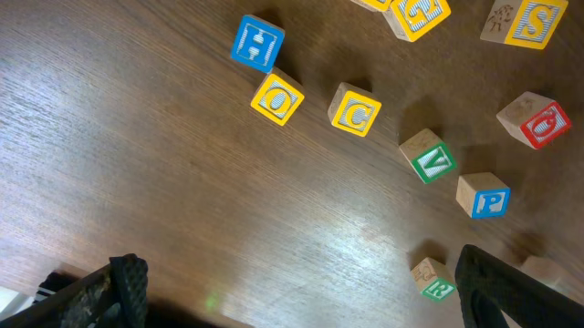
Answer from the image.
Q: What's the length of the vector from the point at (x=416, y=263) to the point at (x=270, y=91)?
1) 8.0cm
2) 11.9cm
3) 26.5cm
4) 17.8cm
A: 3) 26.5cm
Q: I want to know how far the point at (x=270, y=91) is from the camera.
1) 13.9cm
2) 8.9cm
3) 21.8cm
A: 3) 21.8cm
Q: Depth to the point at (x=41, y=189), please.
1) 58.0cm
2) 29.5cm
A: 2) 29.5cm
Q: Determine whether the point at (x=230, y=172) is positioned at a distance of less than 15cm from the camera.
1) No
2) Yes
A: 1) No
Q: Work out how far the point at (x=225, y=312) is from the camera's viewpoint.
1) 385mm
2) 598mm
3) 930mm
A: 1) 385mm
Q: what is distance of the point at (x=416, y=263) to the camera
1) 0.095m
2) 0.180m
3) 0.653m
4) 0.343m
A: 4) 0.343m
